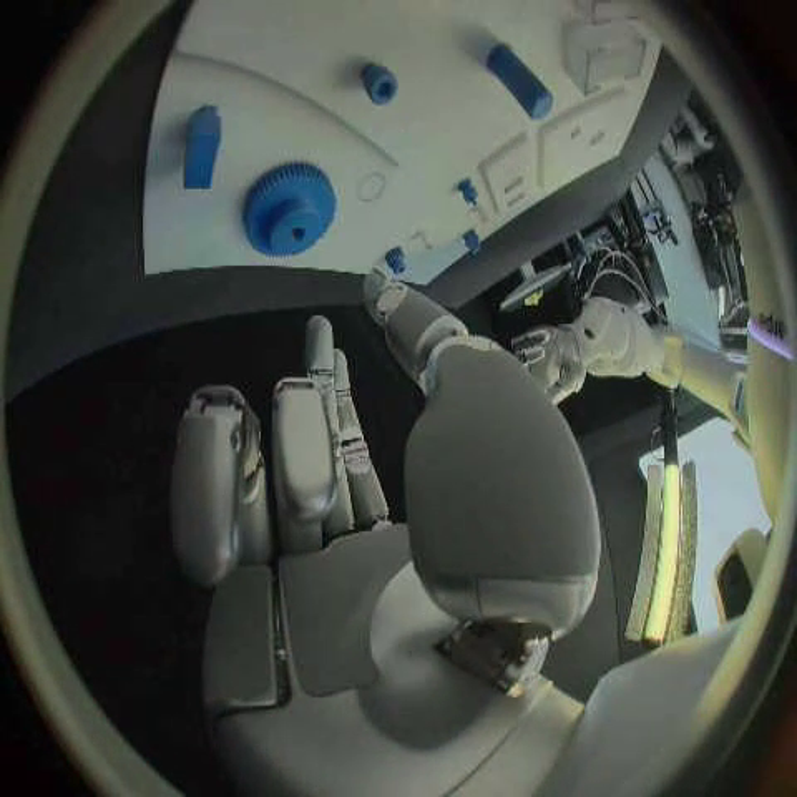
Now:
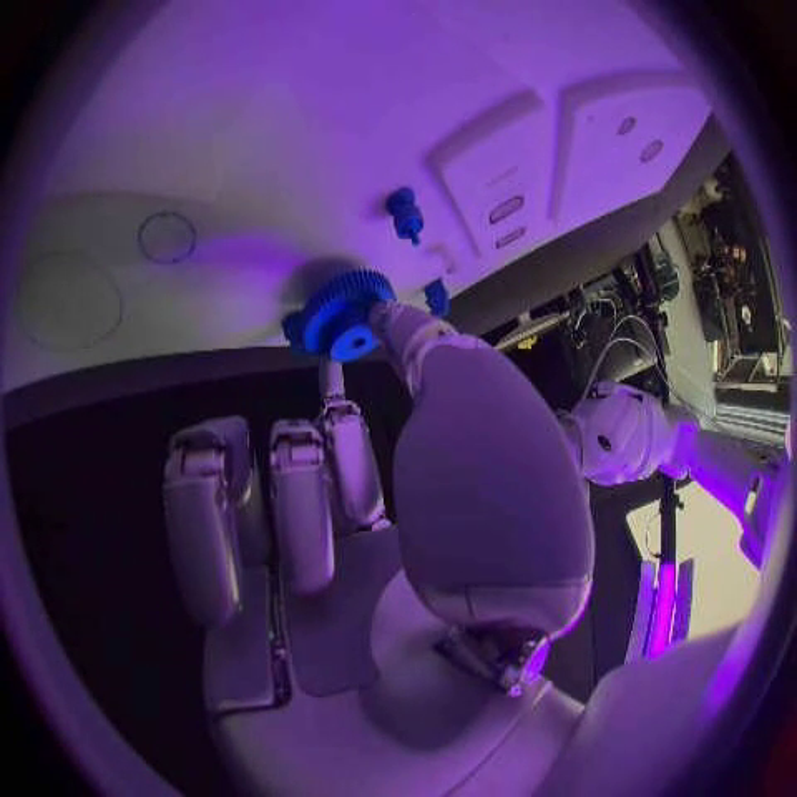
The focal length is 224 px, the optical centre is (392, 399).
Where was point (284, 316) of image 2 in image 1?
[389, 249]
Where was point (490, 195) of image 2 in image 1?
[506, 179]
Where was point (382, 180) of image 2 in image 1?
[460, 175]
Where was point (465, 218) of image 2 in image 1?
[493, 191]
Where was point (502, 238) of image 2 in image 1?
[511, 200]
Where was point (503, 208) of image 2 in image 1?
[512, 184]
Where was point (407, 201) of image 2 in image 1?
[468, 185]
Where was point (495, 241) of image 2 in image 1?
[508, 202]
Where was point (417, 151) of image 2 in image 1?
[476, 163]
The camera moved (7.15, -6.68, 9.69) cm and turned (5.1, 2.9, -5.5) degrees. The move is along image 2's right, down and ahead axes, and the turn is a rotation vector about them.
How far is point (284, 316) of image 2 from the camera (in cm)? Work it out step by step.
Match in image 1: (389, 249)
Lens distortion: too large to triangulate
Depth by eye ≈ 14.2 cm
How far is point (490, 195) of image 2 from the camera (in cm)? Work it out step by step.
Match in image 1: (506, 179)
Lens distortion: too large to triangulate
Depth by eye ≈ 9.2 cm
